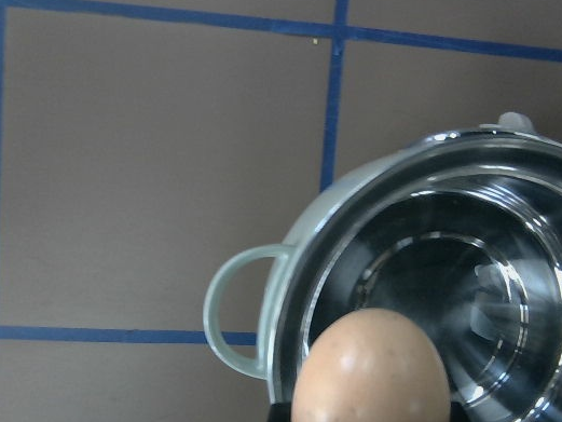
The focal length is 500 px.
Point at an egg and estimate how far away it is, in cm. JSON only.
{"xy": [370, 416], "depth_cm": 12.2}
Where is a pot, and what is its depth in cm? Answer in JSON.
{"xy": [492, 234], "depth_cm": 34.2}
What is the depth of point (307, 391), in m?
0.132
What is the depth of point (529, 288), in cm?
35.0
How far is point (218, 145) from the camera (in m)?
0.383
